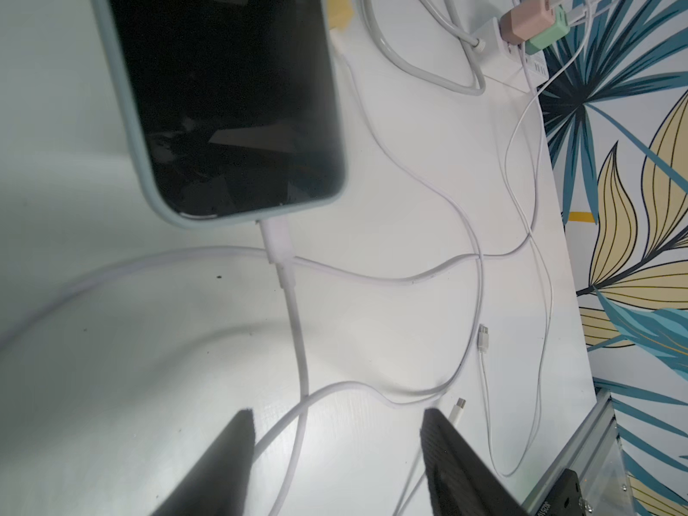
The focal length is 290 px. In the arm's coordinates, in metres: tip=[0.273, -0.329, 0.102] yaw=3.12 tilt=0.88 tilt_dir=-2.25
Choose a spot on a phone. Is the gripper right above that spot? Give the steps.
Phone: pixel (221, 69)
Going straight down, the gripper lands at: (245, 375)
Error right in the image ~ -0.044 m
Error up in the image ~ 0.100 m
Image right, in the arm's axes = (cos(yaw), sin(yaw)) = (cos(3.12), sin(3.12)) = (-1.000, 0.022)
Image up, in the arm's axes = (-sin(yaw), cos(yaw)) = (-0.022, -1.000)
Move = error right * image right + error up * image up = -0.044 * (-1.000, 0.022) + 0.100 * (-0.022, -1.000) = (0.042, -0.101) m
Goal = tip + move = (0.273, -0.329) + (0.042, -0.101) = (0.315, -0.430) m
Distance to move = sqrt(0.042**2 + (-0.101)**2) = 0.109 m
Lined up (within 0.02 m)? 0.109 >= 0.02, so no
